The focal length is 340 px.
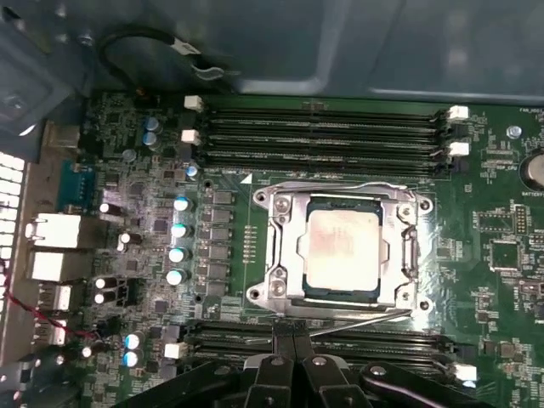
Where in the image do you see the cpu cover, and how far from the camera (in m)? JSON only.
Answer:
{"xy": [286, 246], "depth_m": 0.187}

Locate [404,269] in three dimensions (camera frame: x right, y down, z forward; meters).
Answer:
(0.073, 0.034, 0.183)

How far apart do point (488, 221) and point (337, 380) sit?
14.6 cm

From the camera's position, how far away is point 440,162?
0.614 feet

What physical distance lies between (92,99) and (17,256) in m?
0.103

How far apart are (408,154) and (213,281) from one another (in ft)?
0.433

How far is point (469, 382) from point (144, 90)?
9.19 inches

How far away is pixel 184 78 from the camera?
7.67 inches

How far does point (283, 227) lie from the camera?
190 millimetres

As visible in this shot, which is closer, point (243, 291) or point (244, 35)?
point (244, 35)

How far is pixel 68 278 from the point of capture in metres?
0.175

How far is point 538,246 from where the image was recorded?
18.8cm

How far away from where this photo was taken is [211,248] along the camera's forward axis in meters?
0.188

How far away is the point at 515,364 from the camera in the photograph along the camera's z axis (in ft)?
0.592

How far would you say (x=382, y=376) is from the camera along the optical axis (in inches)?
4.09

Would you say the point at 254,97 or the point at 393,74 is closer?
the point at 393,74

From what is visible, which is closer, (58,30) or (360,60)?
(58,30)

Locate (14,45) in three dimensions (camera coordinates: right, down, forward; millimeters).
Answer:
(-96, -61, 126)
